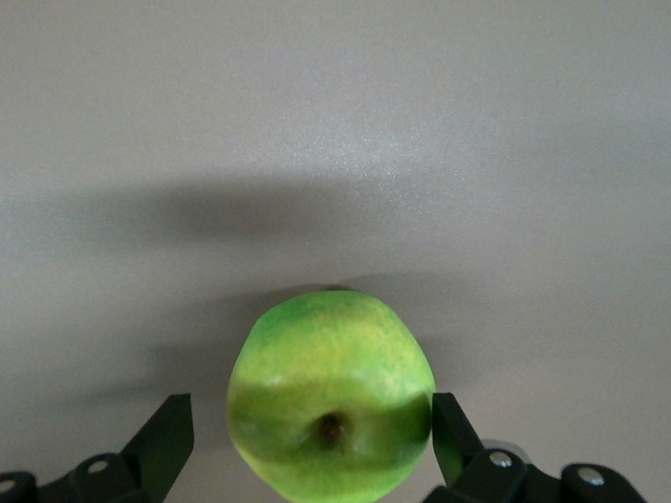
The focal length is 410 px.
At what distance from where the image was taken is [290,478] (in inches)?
5.56

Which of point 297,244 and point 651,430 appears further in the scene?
point 651,430

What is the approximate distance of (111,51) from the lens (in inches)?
6.95

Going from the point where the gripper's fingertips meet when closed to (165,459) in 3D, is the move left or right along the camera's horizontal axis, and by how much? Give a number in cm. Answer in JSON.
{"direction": "left", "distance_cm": 4.3}

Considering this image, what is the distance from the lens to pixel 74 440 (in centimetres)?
20.1

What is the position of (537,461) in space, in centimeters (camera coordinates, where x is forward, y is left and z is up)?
(22.1, -11.0, -11.5)

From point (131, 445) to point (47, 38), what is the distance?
0.173 meters

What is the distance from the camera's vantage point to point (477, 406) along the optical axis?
0.214 meters

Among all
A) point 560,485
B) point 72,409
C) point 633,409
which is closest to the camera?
point 560,485

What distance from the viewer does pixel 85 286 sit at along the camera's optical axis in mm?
191

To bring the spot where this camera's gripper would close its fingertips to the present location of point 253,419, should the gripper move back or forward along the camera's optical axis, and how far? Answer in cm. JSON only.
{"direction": "back", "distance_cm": 2.4}

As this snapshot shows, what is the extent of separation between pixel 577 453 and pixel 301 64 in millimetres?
249

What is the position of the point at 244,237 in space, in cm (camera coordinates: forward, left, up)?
(19.2, 4.4, 0.7)

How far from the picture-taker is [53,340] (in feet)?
0.635

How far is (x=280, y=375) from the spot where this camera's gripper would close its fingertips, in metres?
0.032

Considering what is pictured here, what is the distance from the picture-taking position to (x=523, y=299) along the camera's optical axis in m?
0.206

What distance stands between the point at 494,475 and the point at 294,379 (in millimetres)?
67

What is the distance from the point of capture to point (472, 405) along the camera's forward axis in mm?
213

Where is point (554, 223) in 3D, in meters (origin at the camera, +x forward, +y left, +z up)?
(0.201, -0.108, 0.015)

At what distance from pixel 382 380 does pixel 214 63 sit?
0.499 feet

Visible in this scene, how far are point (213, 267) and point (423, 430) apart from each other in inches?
4.60

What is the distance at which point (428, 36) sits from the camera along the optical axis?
18.4 cm

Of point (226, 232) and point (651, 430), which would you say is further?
point (651, 430)

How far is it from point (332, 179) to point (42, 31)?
0.460 feet

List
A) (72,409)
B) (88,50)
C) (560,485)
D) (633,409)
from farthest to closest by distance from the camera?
(633,409) > (72,409) > (88,50) > (560,485)

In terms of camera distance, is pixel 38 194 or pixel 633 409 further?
pixel 633 409

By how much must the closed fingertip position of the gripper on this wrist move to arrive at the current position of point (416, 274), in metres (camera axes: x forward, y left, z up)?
(0.037, -0.050, 0.049)
